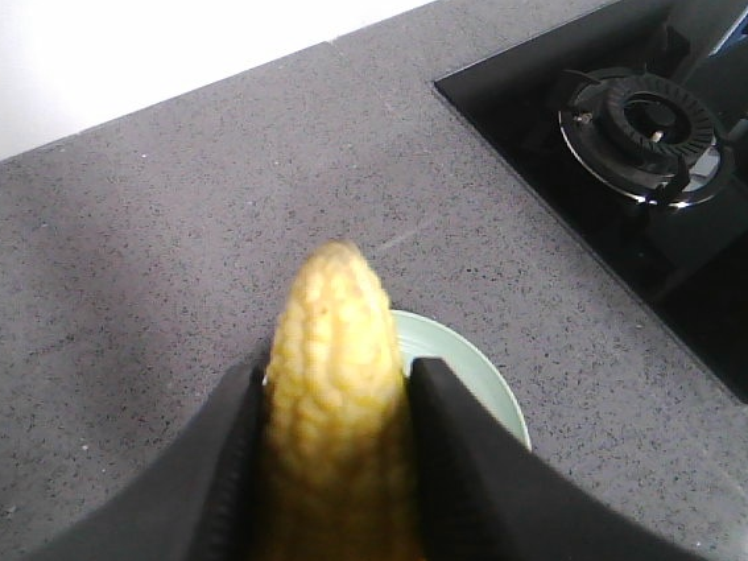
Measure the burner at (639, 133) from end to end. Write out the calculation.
True size ≈ 18.7 cm
Edge pixels: (556, 92), (727, 177)
Apparent size = √((727 - 556)² + (177 - 92)²) = 191 px
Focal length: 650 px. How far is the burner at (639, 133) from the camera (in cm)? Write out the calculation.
Depth = focal length · true size / apparent size = 650 · 18.7 / 191 = 63.6 cm
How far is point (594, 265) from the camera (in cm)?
58.2
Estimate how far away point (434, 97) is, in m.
0.671
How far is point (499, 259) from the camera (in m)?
0.571
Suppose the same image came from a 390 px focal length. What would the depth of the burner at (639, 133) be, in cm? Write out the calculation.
Depth = focal length · true size / apparent size = 390 · 18.7 / 191 = 38.2 cm
